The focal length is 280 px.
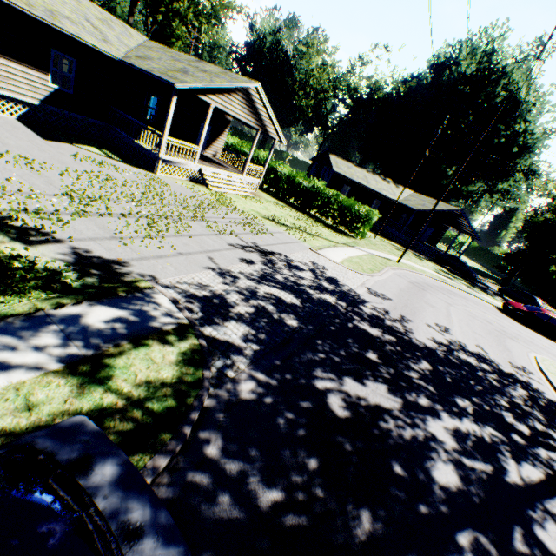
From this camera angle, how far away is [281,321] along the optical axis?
24.5 feet

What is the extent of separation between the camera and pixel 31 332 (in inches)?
164

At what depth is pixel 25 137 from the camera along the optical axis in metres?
11.8

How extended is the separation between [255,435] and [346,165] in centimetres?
3856

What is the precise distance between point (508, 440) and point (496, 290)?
35.9 m

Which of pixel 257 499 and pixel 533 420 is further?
pixel 533 420

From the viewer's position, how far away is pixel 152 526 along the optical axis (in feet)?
6.77

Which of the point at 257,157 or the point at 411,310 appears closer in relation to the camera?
the point at 411,310

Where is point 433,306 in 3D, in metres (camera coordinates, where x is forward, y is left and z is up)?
(15.70, -8.81, -1.59)

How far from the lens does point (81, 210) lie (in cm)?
826

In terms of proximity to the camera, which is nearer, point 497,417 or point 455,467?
point 455,467

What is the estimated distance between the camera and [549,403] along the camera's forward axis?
412 inches

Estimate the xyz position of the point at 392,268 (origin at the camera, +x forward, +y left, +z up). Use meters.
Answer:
(19.86, -8.16, 0.65)

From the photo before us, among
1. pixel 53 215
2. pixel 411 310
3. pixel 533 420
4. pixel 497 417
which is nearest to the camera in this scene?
pixel 53 215

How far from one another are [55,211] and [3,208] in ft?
3.50

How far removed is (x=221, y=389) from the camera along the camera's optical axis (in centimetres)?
479

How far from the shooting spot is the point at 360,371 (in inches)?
277

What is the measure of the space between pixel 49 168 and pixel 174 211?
4.36 m

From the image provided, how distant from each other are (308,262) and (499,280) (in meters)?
56.0

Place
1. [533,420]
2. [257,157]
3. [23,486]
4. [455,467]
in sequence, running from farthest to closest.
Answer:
[257,157], [533,420], [455,467], [23,486]

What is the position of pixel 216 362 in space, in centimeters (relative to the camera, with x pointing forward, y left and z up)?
(529, 116, -161)

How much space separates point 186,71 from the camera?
49.7ft

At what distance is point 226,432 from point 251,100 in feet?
63.7
